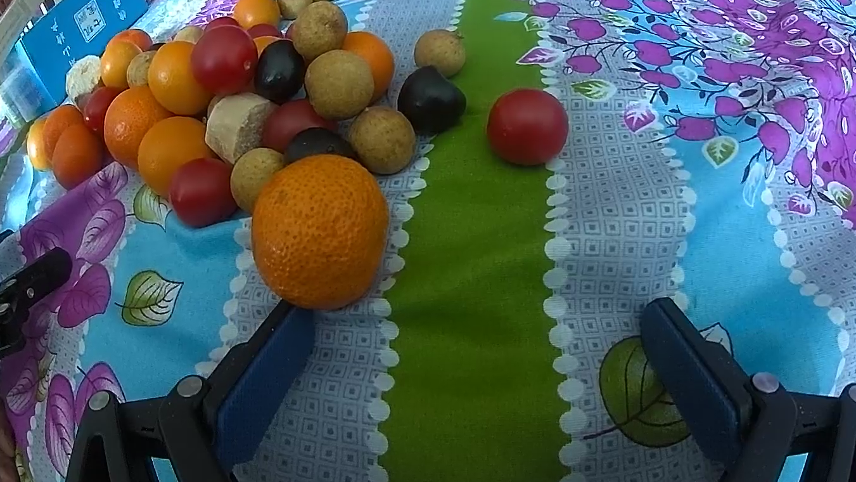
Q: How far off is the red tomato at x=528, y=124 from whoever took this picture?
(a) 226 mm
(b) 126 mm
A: b
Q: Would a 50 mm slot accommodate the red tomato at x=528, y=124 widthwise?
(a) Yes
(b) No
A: a
